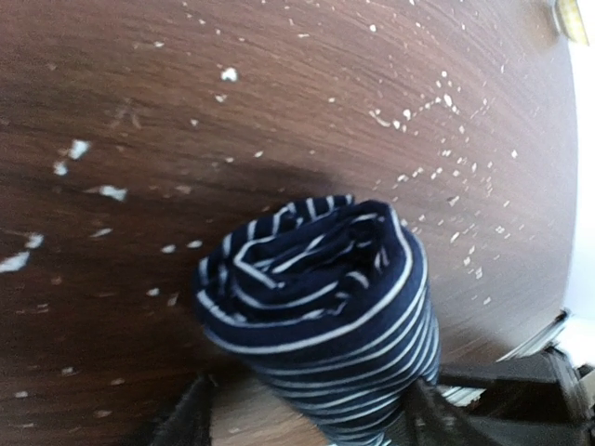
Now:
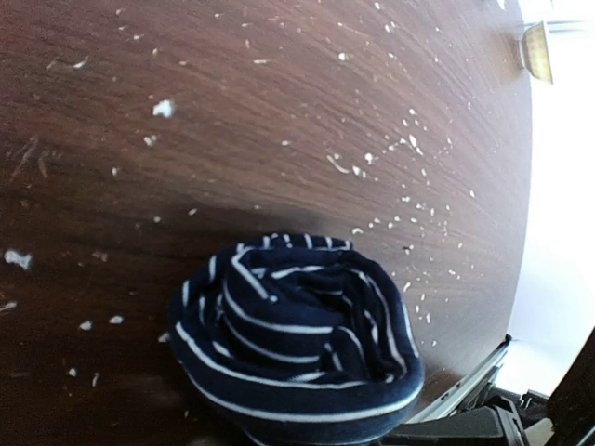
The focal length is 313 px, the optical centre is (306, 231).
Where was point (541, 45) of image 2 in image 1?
[573, 8]
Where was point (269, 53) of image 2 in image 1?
[310, 28]
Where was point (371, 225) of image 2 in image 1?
[415, 174]
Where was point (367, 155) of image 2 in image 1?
[406, 112]
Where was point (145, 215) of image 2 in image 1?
[220, 156]
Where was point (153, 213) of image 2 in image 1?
[227, 154]
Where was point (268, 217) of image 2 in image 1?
[322, 161]
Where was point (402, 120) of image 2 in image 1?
[435, 81]
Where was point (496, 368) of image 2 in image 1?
[553, 344]
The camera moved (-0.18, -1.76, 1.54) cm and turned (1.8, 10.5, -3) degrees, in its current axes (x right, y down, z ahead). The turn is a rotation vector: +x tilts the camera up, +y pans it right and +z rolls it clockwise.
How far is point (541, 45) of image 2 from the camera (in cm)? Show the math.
Match in image 1: (573, 8)
Lens distortion: too large to triangulate
Estimated depth ~ 33.8 cm
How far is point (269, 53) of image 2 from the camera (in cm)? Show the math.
Match in image 1: (310, 28)
Lens distortion: too large to triangulate
Estimated depth ~ 8.6 cm
